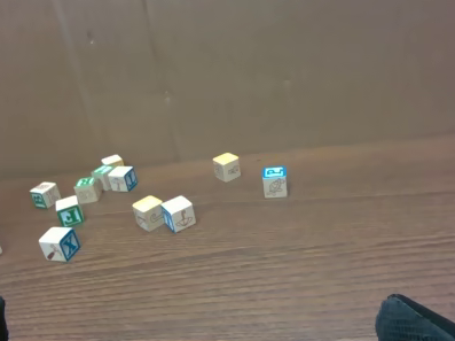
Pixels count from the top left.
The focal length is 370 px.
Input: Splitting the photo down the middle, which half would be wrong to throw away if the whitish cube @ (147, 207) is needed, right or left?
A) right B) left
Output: B
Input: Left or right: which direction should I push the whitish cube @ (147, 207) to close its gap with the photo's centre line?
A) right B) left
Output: A
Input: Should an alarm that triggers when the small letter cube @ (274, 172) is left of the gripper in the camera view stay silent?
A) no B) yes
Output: B
